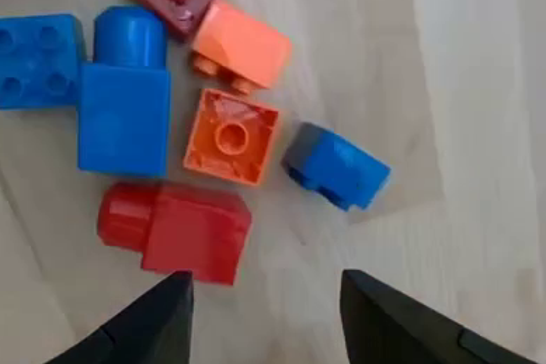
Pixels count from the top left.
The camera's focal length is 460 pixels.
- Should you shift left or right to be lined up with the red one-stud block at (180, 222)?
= left
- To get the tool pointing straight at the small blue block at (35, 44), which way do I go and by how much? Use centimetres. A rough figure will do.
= 8 left; 5 up
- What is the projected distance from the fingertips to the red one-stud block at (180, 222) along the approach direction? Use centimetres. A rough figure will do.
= 7
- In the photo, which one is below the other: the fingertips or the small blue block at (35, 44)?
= the fingertips
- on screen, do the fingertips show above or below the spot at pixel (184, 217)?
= below
